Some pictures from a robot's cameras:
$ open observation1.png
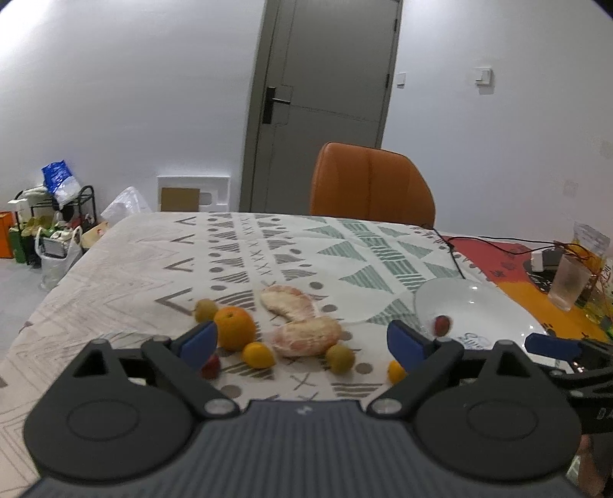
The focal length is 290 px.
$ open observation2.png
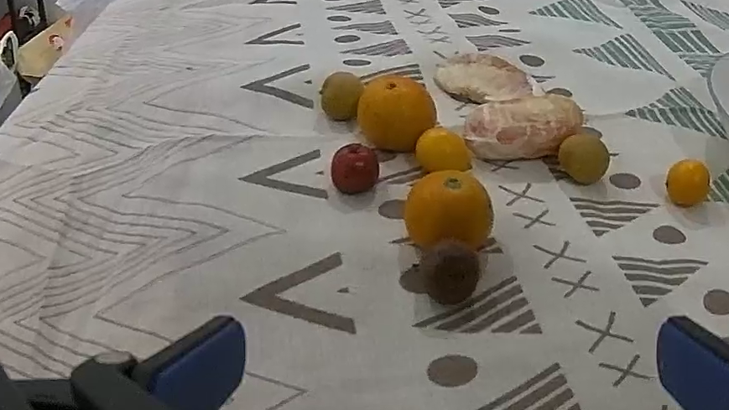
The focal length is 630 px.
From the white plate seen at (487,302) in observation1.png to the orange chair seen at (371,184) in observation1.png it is 64 cm.
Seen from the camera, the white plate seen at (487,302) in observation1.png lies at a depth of 34 cm.
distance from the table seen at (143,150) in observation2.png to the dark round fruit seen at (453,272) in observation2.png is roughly 19 cm
